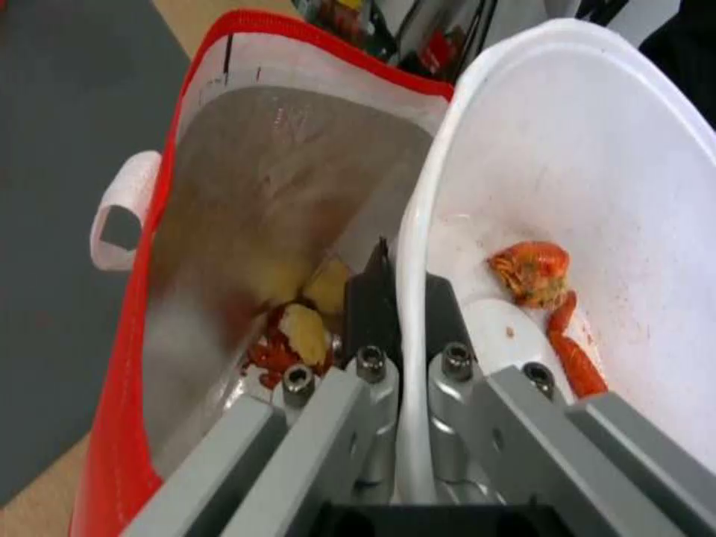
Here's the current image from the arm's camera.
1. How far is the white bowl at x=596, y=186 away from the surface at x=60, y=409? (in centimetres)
I get 40.7 cm.
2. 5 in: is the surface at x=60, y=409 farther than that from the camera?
yes
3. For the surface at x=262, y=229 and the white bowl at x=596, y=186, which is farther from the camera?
The surface at x=262, y=229 is farther.
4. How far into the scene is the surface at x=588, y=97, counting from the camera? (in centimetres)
Approximately 18.1 cm.
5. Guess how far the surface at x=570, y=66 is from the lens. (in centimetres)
The camera is 17.0 cm from the surface at x=570, y=66.
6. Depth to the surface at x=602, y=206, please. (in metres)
Estimated at 0.208 m.
